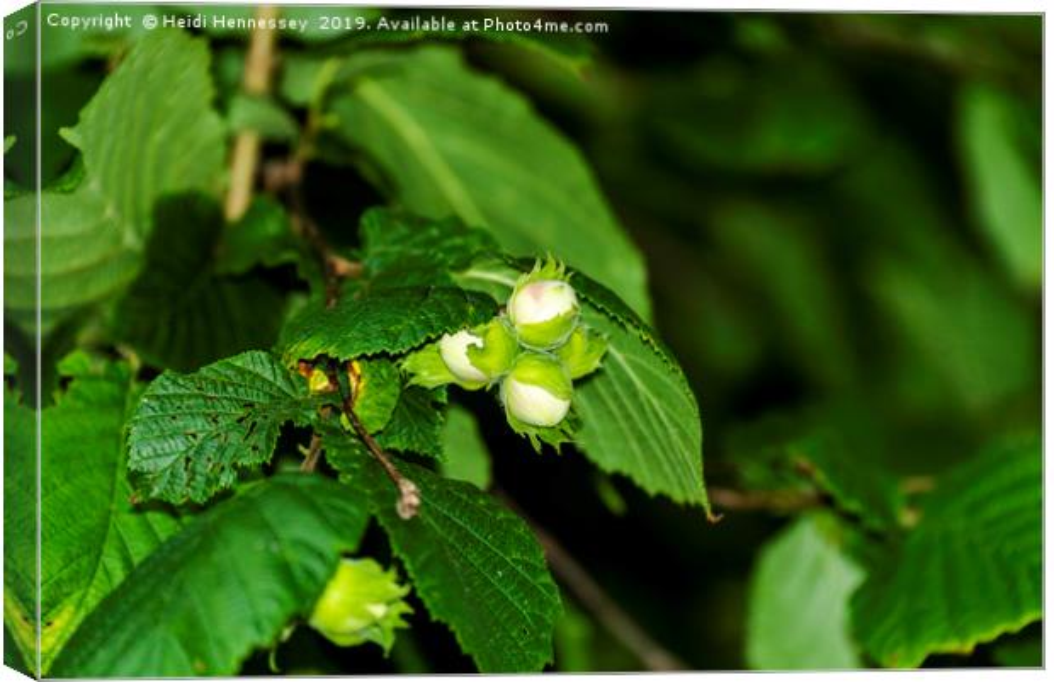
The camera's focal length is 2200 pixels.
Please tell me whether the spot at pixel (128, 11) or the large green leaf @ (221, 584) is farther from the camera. spot at pixel (128, 11)
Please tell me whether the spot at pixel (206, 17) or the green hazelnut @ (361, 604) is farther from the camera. spot at pixel (206, 17)
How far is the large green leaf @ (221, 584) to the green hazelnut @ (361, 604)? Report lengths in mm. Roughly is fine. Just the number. 41
